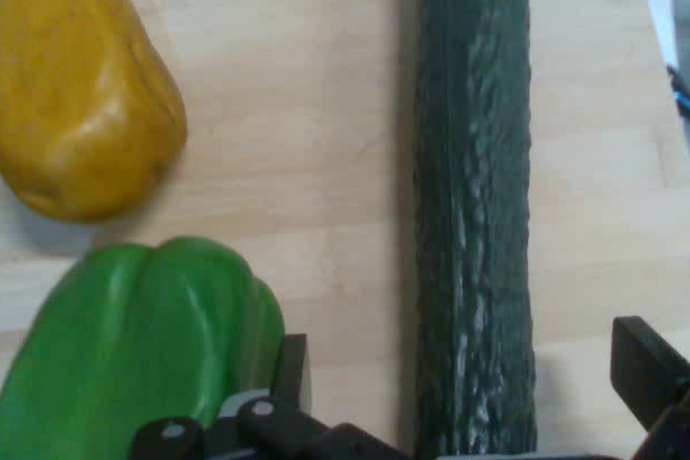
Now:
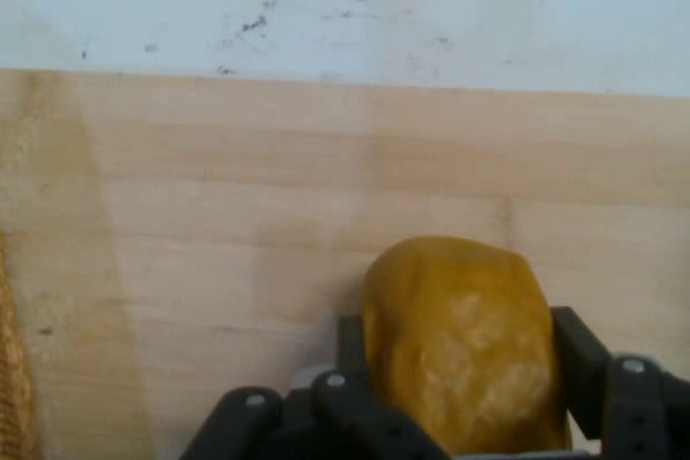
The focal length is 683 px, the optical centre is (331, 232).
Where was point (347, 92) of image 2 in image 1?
out of view
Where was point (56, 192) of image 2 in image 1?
out of view
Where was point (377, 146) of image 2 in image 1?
out of view
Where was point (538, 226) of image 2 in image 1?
out of view
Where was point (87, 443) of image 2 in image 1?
out of view
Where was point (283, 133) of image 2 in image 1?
out of view
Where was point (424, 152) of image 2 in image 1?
out of view
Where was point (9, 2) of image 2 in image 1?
out of view
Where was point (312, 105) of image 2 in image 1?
out of view
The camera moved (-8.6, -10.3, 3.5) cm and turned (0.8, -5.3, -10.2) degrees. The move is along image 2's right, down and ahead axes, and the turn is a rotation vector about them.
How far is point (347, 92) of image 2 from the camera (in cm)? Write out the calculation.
Match in image 1: out of view, so can't triangulate
Estimated depth ≈ 28.7 cm
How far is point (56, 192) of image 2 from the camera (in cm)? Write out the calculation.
Match in image 1: out of view, so can't triangulate
Estimated depth ≈ 27.7 cm
